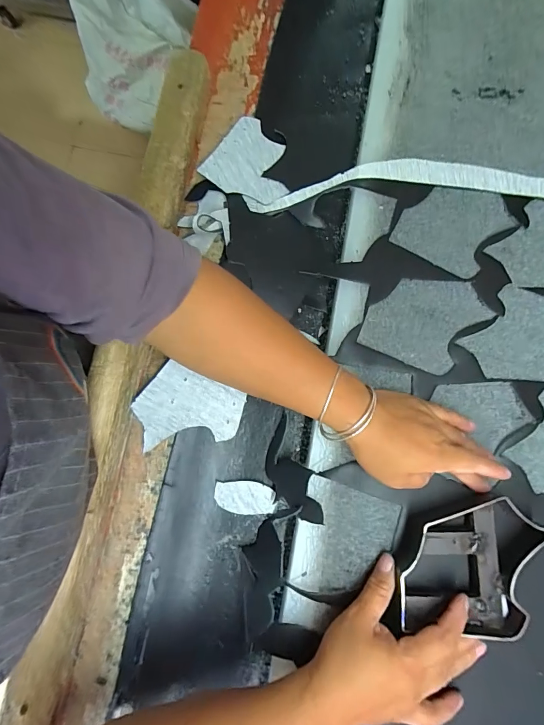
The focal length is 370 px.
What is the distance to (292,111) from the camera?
0.447 meters

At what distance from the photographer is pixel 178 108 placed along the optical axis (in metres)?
0.389

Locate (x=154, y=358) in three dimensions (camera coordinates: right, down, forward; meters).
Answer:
(-0.127, -0.006, 0.409)

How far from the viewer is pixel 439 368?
383 mm

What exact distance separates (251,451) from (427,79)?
0.496 m

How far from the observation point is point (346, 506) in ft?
1.228

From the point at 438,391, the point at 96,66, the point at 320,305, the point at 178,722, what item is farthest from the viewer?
the point at 96,66

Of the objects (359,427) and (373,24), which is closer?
(359,427)

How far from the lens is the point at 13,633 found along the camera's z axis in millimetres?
230

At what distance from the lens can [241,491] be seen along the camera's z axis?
40.6cm

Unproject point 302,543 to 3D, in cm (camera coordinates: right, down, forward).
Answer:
(3.1, 17.4, 36.9)

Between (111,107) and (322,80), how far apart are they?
3.936ft

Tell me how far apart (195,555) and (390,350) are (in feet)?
0.974

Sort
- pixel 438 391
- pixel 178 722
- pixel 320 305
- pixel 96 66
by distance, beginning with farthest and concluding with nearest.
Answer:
pixel 96 66 > pixel 320 305 > pixel 438 391 > pixel 178 722

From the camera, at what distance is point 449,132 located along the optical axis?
15.93 inches

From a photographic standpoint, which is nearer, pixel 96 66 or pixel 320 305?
pixel 320 305

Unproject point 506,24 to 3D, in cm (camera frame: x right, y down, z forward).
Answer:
(29.6, -42.5, 41.2)

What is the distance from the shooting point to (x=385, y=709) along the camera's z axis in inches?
12.23

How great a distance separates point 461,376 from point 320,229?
0.237 m

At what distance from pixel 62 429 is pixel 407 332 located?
323 mm

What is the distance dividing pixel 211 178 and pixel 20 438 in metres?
0.334

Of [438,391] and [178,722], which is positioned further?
[438,391]

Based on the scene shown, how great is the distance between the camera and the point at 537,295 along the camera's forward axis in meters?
0.386
